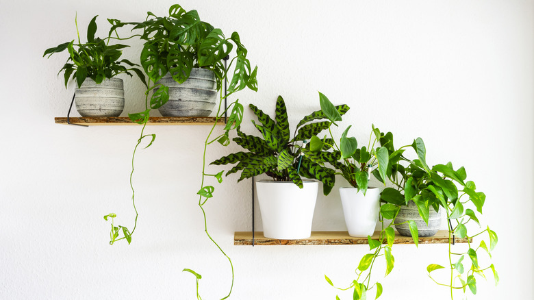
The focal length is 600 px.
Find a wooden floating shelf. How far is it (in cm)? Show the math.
Location: (334, 238)
Edges: (233, 240), (469, 240)
Apparent size = 469 − 233 = 236 px
Actual size ≈ 65.7 cm
Depth = focal length × actual size / apparent size = 600 × 65.7 / 236 = 167.0 cm
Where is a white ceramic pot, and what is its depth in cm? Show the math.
Location: (287, 208)
Edges: (274, 181), (300, 238)
Apparent size = √((300 − 274)² + (238 − 181)²) = 63 px
Actual size ≈ 17.1 cm
Depth = focal length × actual size / apparent size = 600 × 17.1 / 63 = 162.9 cm
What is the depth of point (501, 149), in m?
1.882
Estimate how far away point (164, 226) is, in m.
1.812
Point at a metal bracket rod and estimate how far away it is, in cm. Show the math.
Location: (69, 114)
Edges: (72, 94), (76, 125)
Apparent size = √((76 − 72)² + (125 − 94)²) = 31 px
Actual size ≈ 8.6 cm
Depth = focal length × actual size / apparent size = 600 × 8.6 / 31 = 166.5 cm
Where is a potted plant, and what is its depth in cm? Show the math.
Location: (189, 60)
Edges: (110, 19), (255, 88)
Apparent size = √((255 − 110)² + (88 − 19)²) = 161 px
Actual size ≈ 43.2 cm
Depth = focal length × actual size / apparent size = 600 × 43.2 / 161 = 161.0 cm
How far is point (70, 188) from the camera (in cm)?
180.5
